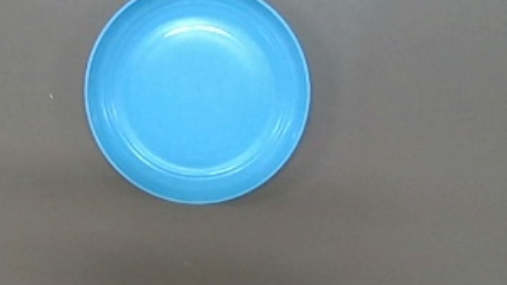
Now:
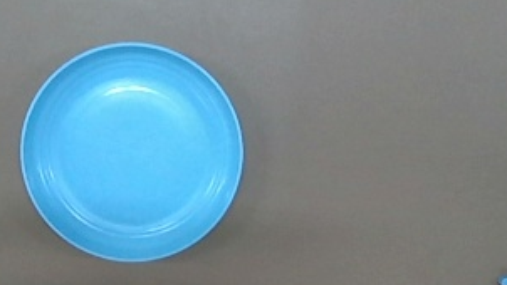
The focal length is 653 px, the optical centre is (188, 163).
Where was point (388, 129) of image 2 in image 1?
[466, 73]
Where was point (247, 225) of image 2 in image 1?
[313, 170]
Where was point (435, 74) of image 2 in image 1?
out of view
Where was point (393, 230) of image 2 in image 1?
[467, 179]
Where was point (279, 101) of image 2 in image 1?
[350, 42]
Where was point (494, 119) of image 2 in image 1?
out of view
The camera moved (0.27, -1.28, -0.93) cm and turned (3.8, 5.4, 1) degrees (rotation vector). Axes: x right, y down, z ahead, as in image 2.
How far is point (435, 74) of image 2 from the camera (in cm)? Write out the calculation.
Same point in image 1: out of view, so can't triangulate
Estimated depth ~ 61.1 cm
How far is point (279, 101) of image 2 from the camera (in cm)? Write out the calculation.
Same point in image 1: (350, 42)
Lens distortion: small
Corrected for the turn = (350, 42) rotated by (-3.8, -5.4, -1) degrees = (283, 86)
Parallax in y = 86 - 101 = -15 px
Pixels from centre = 86 - 163 = -77 px
Depth = (focal length * move down - pixels from centre * move ahead) / parallax = (653 * (-1.28) - (-77) * (-0.93)) / (-15) = (-835.84 - 71.61) / (-15) = -907.45 / (-15) = 60.5 cm
